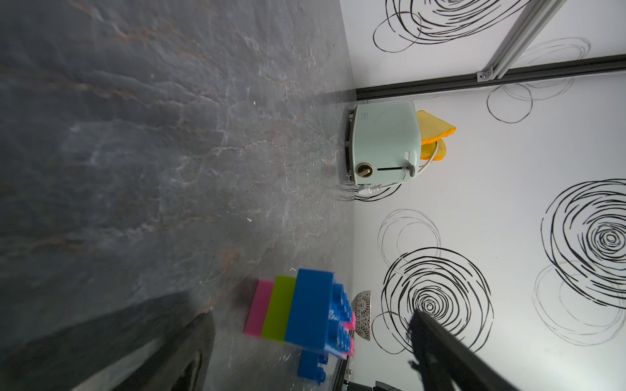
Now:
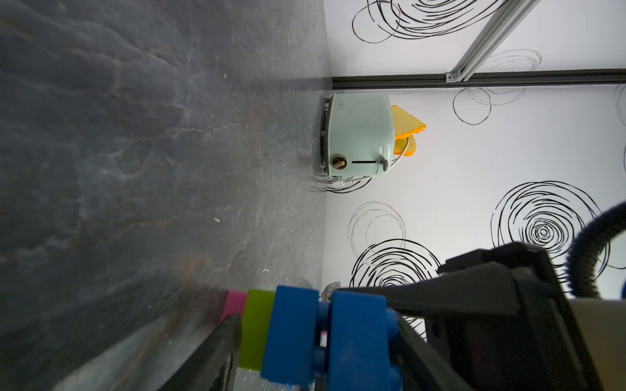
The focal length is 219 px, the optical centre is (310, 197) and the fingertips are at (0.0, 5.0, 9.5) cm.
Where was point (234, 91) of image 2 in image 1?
[261, 114]
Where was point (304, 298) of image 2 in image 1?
[323, 280]
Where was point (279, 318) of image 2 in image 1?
[298, 297]
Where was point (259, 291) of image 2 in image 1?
[284, 277]
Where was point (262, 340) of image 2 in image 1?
[285, 317]
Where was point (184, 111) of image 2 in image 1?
[223, 134]
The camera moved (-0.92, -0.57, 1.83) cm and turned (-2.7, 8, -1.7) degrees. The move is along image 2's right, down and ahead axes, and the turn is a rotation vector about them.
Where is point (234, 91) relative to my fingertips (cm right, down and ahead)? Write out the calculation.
Same point in image 1: (261, 114)
Lens distortion: small
Without the rotation = (261, 114) rotated by (2.7, -8, 1.7) degrees = (229, 96)
Disparity in x = 229 − 234 = -5 px, too small to triangulate
Depth by eye ≈ 12.6 cm
Right of the camera ≈ -4.4 cm
Down from the camera ≈ -5.7 cm
Offset = (right, down, depth) − fingertips = (-4.4, -5.7, 12.6) − (0.0, 5.0, 9.5) = (-4.4, -10.7, 3.1) cm
Between the fingers? no
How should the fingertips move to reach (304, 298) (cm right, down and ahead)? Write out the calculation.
Same point in image 1: (323, 280)
Lens distortion: small
Without the rotation = (323, 280) rotated by (2.7, -8, 1.7) degrees = (290, 268)
Disparity in y = 268 − 298 = -30 px
Pixels from centre = 268 − 197 = 71 px
Depth = (focal length × move down − pixels from centre × move ahead) ÷ disparity = (219 × (-0.57) − 71 × 1.83) ÷ (-30) = (-124.83 − 129.93) ÷ (-30) = -254.76 ÷ (-30) = 8.5 cm
Right of the camera ≈ -0.2 cm
Down from the camera ≈ 3.7 cm
Offset = (right, down, depth) − fingertips = (-0.2, 3.7, 8.5) − (0.0, 5.0, 9.5) = (-0.2, -1.3, -1.0) cm
Between the fingers? maybe
